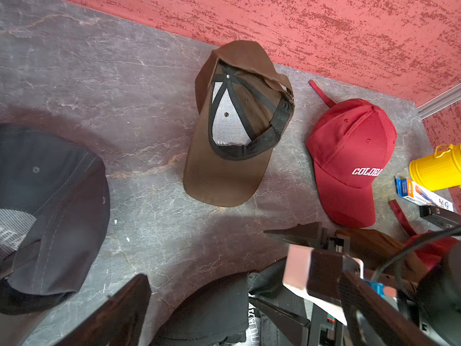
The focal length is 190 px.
How deep is the brown cap at (245, 103) relative to the fingertips, in the gripper's pointing direction in cm?
Answer: 34.5
Operator question: how far should I jog the arm left/right and up/down to center on the brown cap at (245, 103) in cm?
Answer: right 0.3, then up 2.5
